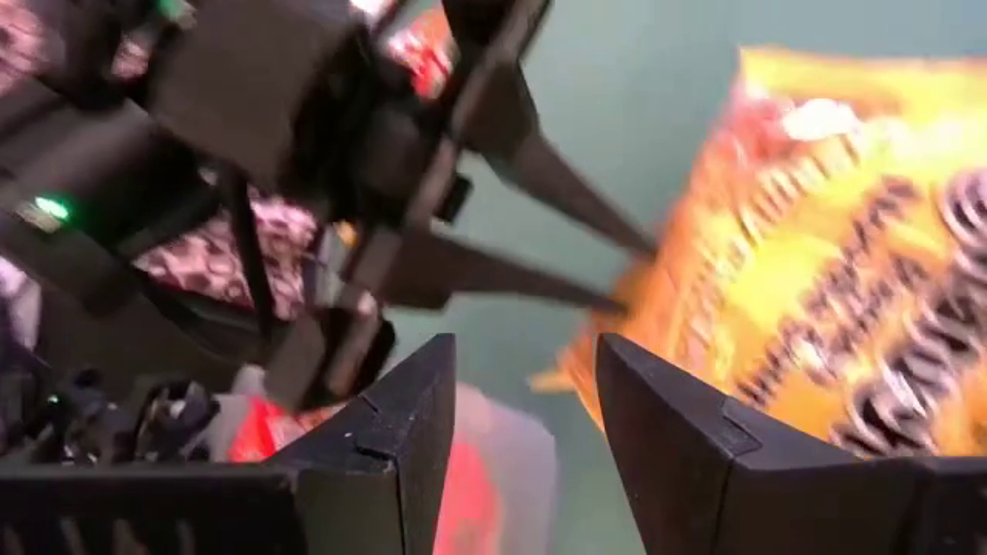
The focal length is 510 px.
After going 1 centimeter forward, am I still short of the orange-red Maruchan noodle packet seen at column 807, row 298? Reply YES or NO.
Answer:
YES
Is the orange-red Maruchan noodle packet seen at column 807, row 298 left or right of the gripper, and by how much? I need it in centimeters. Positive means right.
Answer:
+7.0
